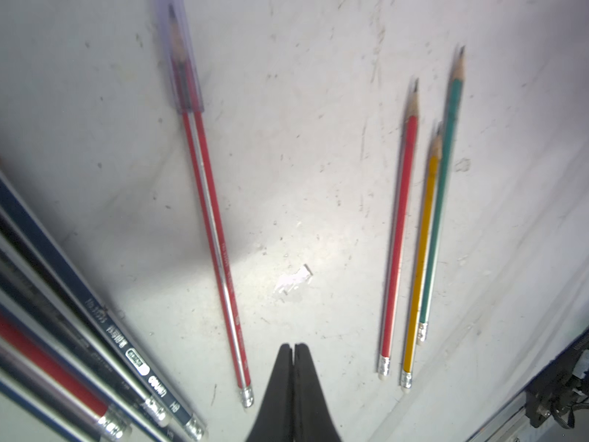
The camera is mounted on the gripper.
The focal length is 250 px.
What's the distance to pixel (561,253) from the camera position, in cm? Just the number. 24.5
Camera-to-pixel (198,410) range, in cm? Just the number. 14.1
Need depth of pixel (361,127) from the camera. Use cm. Just the number. 13.4
